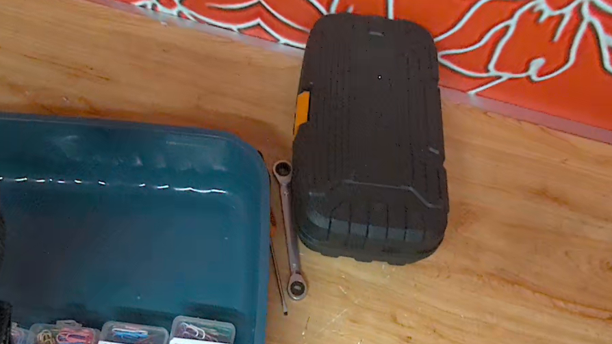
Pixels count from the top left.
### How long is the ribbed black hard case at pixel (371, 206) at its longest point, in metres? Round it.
0.25 m

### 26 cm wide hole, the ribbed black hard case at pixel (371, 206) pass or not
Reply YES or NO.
YES

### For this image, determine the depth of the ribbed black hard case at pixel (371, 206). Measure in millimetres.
400 mm

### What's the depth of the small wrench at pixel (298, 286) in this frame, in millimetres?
433 mm

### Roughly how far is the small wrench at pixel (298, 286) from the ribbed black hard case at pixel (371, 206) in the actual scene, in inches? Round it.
4 in

